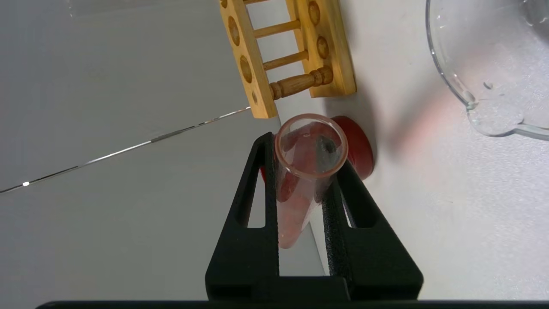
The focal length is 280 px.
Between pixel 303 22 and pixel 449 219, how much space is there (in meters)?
0.207

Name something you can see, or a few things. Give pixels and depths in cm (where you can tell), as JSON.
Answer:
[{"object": "tube", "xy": [311, 148]}, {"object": "container", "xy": [493, 64], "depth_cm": 13.8}]

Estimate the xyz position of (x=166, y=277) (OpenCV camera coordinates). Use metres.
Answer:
(-0.169, 0.200, 0.441)

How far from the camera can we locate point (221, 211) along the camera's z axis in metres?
0.454

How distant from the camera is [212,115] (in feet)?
1.385

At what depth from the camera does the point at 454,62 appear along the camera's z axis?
15.7 centimetres

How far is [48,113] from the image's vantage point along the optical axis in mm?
351

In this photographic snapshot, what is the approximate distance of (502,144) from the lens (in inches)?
5.89

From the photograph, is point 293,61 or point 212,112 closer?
point 293,61

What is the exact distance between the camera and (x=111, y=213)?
15.64 inches

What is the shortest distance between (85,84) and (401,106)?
37.8 cm

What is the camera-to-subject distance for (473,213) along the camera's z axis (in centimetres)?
18.2

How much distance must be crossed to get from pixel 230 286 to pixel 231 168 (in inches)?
15.14

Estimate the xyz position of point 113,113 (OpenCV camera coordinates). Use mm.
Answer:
(-217, -53, 376)

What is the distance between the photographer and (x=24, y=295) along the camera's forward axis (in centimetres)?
37.8

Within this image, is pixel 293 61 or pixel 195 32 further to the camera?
pixel 195 32

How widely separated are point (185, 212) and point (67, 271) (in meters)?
0.178

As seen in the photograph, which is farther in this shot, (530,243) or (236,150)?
(236,150)
